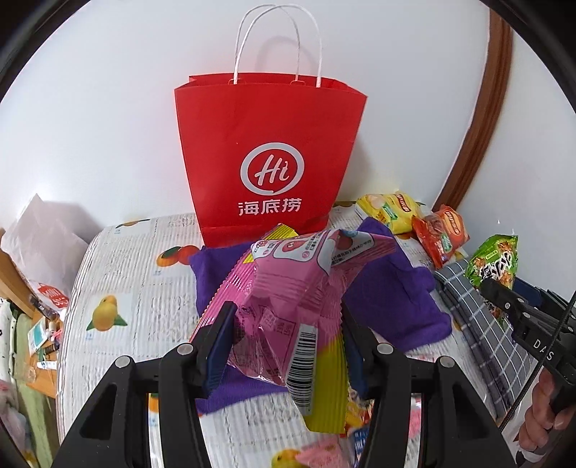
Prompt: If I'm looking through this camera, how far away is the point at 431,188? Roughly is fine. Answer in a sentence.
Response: Along the camera's viewing axis, the point at 431,188 is 55 centimeters out.

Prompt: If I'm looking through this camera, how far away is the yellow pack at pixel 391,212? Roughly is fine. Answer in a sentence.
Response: Along the camera's viewing axis, the yellow pack at pixel 391,212 is 41 centimeters out.

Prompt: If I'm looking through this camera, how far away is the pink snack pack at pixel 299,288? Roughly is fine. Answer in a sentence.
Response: Along the camera's viewing axis, the pink snack pack at pixel 299,288 is 9 centimeters out.

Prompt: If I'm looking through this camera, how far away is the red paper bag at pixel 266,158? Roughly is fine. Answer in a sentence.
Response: Along the camera's viewing axis, the red paper bag at pixel 266,158 is 26 centimeters out.

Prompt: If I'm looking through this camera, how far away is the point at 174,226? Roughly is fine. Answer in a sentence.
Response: Along the camera's viewing axis, the point at 174,226 is 41 centimeters out.

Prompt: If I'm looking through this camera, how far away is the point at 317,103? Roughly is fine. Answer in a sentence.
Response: Along the camera's viewing axis, the point at 317,103 is 21 centimeters out.

